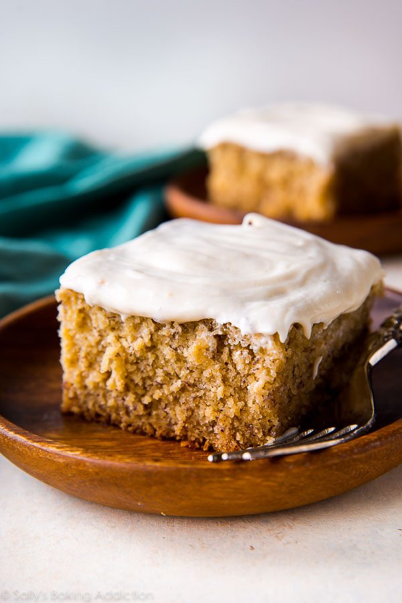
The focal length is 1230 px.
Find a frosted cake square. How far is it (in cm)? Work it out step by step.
Position in the image: (212, 329)
Endpoints: (61, 356), (378, 292)
Apparent span = √((378 - 61)² + (356 - 292)²) = 323 px
Physical span ≈ 8.7 cm
Depth = focal length × physical span / apparent span = 1230 × 8.7 / 323 = 33.1 cm
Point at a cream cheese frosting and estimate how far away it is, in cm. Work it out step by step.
Position in the image: (226, 275)
Endpoints: (63, 275), (379, 278)
Apparent span = √((379 - 63)² + (278 - 275)²) = 316 px
Physical span ≈ 8.5 cm
Depth = focal length × physical span / apparent span = 1230 × 8.5 / 316 = 33.1 cm
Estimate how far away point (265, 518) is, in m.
0.309
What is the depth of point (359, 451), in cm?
29.9
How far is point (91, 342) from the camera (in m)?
0.337
